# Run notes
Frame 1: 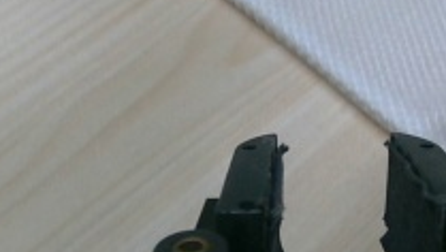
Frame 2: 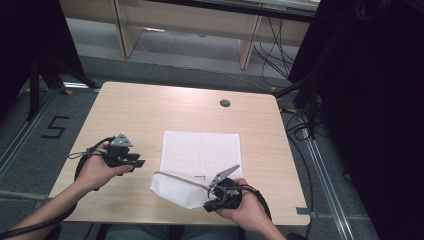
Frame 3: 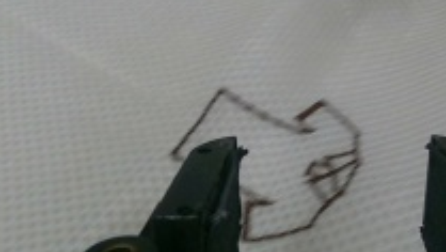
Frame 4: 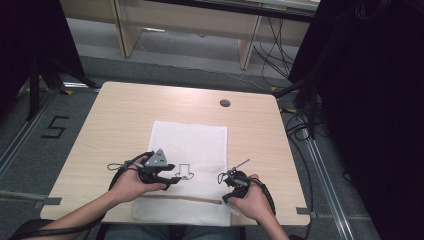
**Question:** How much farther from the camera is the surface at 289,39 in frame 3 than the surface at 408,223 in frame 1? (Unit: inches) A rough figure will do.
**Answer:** 4 inches.

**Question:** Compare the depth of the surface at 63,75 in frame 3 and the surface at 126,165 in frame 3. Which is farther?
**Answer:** The surface at 63,75 in frame 3.

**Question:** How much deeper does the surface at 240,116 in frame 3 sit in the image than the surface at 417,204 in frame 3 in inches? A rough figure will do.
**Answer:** 1 inch.

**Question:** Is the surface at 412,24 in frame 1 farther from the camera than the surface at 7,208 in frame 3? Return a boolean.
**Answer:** True

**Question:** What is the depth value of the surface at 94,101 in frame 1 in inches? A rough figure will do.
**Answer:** 8 inches.

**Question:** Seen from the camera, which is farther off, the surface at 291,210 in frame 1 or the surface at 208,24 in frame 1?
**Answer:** The surface at 208,24 in frame 1.

